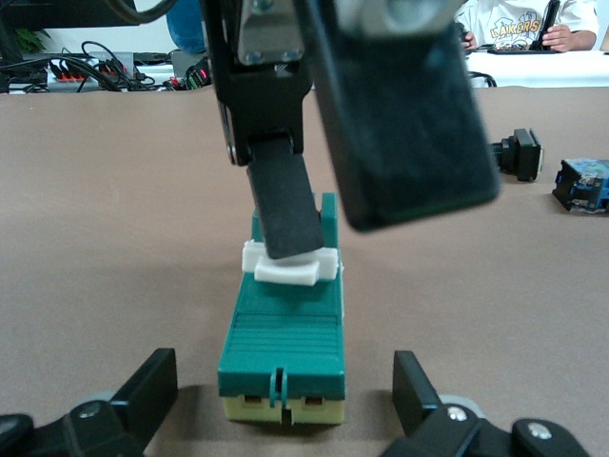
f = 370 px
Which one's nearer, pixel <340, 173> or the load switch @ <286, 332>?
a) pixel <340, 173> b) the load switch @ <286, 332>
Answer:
a) pixel <340, 173>
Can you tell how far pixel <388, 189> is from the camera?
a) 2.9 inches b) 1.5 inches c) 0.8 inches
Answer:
a) 2.9 inches
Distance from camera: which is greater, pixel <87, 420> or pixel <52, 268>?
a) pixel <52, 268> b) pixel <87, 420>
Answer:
a) pixel <52, 268>
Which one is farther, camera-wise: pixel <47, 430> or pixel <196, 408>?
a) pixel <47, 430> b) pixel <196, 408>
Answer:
b) pixel <196, 408>
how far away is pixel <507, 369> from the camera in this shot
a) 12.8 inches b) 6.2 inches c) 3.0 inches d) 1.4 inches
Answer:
b) 6.2 inches
